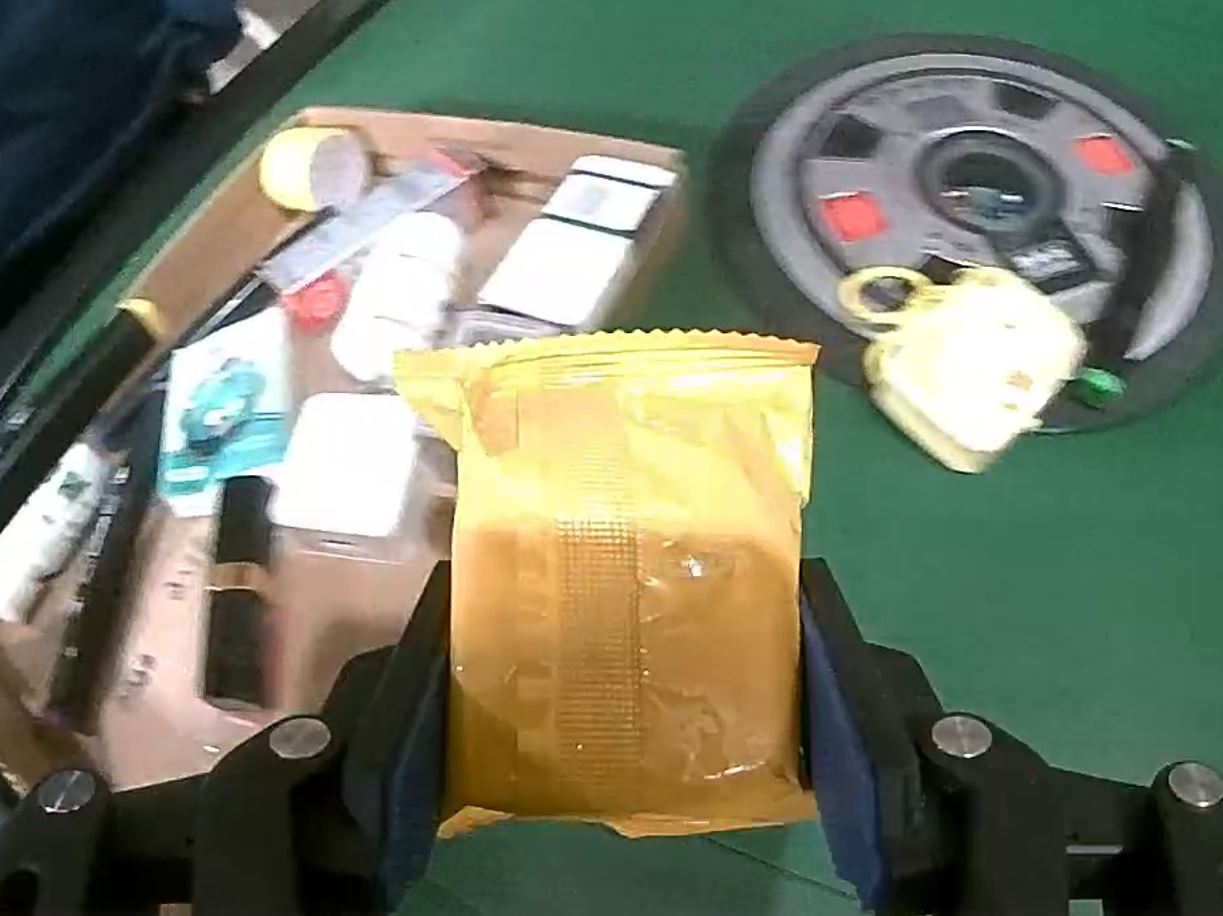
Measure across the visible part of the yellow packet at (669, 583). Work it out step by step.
Real size ~ 4.2 cm
Edges: (454, 583), (796, 583)
Size in pixels = 796 - 454 = 342 px
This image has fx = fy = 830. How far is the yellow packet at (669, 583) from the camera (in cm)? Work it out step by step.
Distance from the camera = focal length * real size / size in pixels = 830 * 4.2 / 342 = 10.2 cm
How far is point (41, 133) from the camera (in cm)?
34.9
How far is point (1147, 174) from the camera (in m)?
0.298
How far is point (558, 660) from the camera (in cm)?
9.6
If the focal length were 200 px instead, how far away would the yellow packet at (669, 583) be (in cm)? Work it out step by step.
Distance from the camera = focal length * real size / size in pixels = 200 * 4.2 / 342 = 2.5 cm
